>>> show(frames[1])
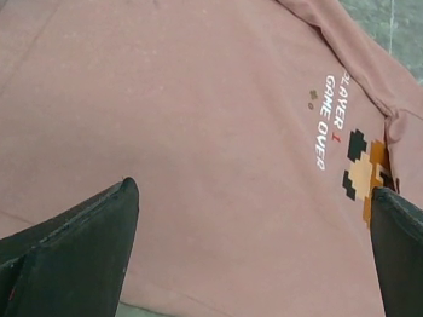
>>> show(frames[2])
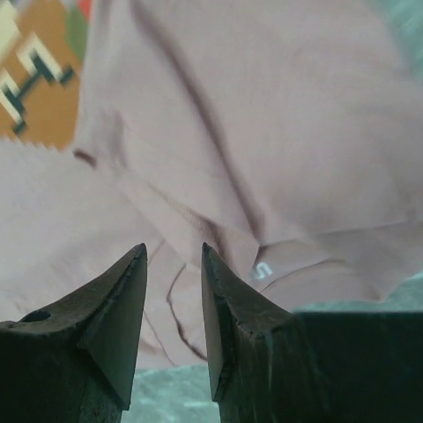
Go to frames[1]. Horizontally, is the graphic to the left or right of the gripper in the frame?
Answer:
Right.
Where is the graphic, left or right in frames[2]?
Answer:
Left.
